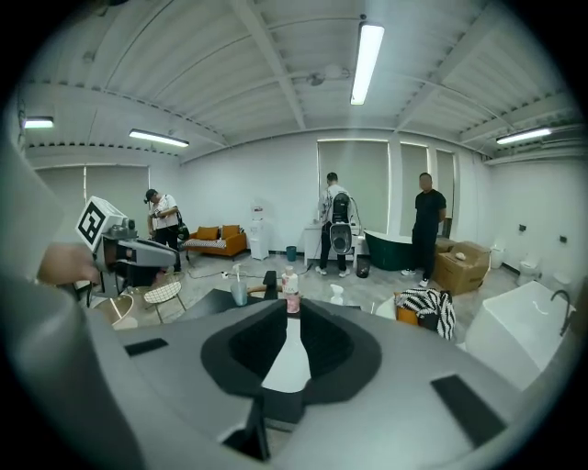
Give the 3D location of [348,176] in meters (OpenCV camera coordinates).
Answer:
(1.147, -1.169, 2.645)

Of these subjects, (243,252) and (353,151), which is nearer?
(353,151)

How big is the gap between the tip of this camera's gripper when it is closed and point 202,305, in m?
0.713

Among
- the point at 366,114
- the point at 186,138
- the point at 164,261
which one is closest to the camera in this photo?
the point at 164,261

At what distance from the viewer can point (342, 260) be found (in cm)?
211.4

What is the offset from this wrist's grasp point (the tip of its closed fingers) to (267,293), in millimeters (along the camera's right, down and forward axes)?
(-95, 189, 422)

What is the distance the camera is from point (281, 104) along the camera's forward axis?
1745mm

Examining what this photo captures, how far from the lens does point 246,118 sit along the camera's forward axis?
2.074 meters

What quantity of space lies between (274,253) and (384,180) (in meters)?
2.932

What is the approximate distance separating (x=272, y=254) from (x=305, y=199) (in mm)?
1455

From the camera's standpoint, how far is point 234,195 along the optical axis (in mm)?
3154

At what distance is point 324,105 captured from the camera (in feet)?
5.794

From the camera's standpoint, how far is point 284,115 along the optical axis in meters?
2.074

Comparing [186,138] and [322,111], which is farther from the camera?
[186,138]

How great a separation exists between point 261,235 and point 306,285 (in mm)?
1461

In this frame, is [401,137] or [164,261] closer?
[164,261]

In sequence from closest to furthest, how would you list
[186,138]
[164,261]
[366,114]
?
1. [164,261]
2. [366,114]
3. [186,138]

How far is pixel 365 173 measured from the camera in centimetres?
255.4

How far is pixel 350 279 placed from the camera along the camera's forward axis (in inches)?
80.66

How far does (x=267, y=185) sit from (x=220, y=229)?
66.16 inches

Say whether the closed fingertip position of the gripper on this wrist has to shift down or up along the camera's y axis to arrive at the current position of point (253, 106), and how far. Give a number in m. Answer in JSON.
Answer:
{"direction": "up", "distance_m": 2.114}

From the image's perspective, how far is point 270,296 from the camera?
1.702ft

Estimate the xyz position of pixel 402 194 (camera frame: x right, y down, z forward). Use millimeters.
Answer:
(2275, -811, 2390)

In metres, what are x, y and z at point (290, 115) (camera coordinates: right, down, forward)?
(-0.042, -2.146, 2.078)

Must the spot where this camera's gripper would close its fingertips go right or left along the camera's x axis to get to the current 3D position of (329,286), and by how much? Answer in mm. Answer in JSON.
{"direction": "right", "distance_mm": 534}

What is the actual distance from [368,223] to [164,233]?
4054 mm

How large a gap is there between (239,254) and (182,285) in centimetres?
150.2
